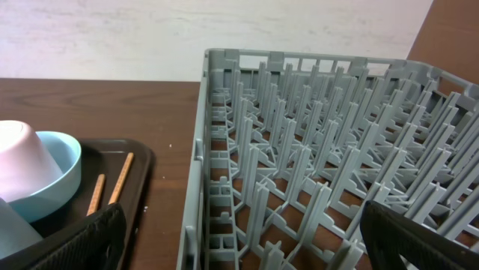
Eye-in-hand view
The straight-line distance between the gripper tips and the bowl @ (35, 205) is 25.4 cm.
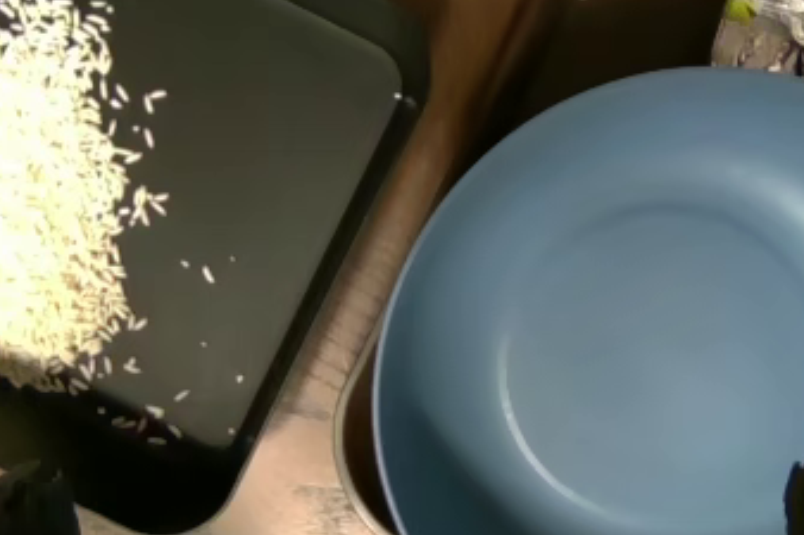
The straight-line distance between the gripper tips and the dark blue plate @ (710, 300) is 20.9 cm.
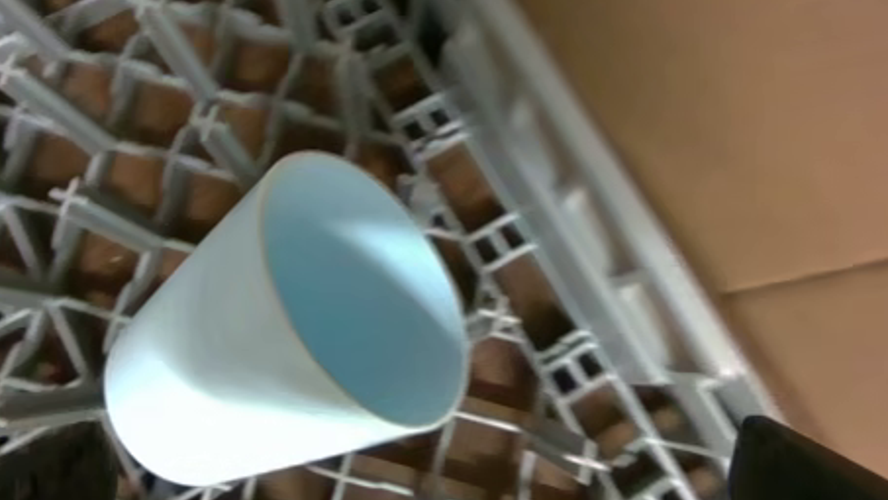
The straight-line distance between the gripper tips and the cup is 4.5 cm.
